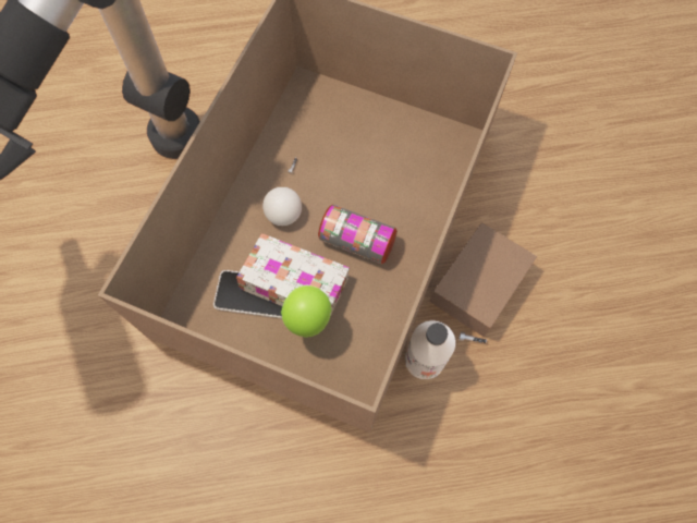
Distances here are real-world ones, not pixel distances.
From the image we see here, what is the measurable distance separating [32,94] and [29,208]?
0.48 m

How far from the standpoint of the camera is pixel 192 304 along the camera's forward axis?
1078mm

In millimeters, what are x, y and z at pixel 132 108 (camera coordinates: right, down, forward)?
(-415, -294, 1226)

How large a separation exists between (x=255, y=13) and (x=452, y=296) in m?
0.73

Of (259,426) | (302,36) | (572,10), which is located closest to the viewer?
(259,426)

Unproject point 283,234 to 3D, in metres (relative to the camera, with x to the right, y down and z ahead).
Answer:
(-0.114, -0.047, 1.124)

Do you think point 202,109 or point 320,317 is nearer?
point 320,317

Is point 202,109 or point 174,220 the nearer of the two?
point 174,220

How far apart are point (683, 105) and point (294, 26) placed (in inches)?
29.64

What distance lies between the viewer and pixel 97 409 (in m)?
1.02

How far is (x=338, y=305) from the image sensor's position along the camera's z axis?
1.08 meters

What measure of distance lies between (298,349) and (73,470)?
391 millimetres

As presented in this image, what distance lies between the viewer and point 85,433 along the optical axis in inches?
39.52

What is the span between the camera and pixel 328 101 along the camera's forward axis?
1226 millimetres

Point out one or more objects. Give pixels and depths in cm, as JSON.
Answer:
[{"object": "box", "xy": [482, 279], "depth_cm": 103.6}, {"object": "ball", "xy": [282, 206], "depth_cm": 107.5}, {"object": "can", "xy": [357, 233], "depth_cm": 105.5}, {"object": "bottle", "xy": [429, 350], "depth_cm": 91.0}]

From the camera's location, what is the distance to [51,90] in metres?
1.24

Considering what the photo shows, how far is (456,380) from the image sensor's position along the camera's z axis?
3.386 ft

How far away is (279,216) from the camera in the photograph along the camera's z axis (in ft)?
3.54
